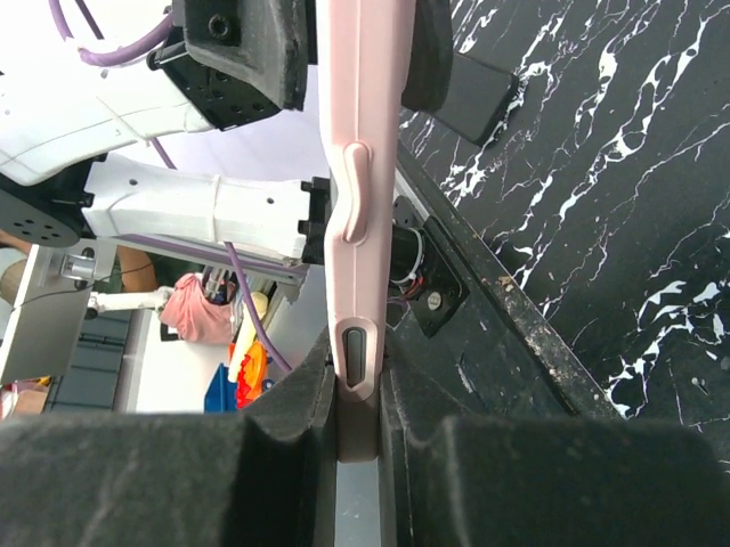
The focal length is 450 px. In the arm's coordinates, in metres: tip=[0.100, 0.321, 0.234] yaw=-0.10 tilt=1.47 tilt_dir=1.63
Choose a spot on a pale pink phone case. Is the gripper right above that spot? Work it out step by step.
Pale pink phone case: at (363, 137)
Spot straight below the gripper: (696, 414)
Gap right in the picture ~ 0.074 m (measured in the arm's xy plane; from this camera angle, the point appears left of the landing spot)
Gap up in the picture ~ 0.000 m
Picture right, in the arm's axes = (cos(yaw), sin(yaw)) = (cos(-0.10), sin(-0.10)) = (0.995, -0.100)
Picture up, in the arm's axes = (-sin(yaw), cos(yaw)) = (0.100, 0.995)
Move = gap right * picture right + gap up * picture up = 0.074 * (0.995, -0.100) + 0.000 * (0.100, 0.995) = (0.074, -0.007) m
Goal = tip + move = (0.100, 0.321) + (0.074, -0.007) = (0.174, 0.314) m
Length of the move = sqrt(0.074**2 + (-0.007)**2) = 0.074 m
Lined up (within 0.02 m)? 0.074 >= 0.02, so no
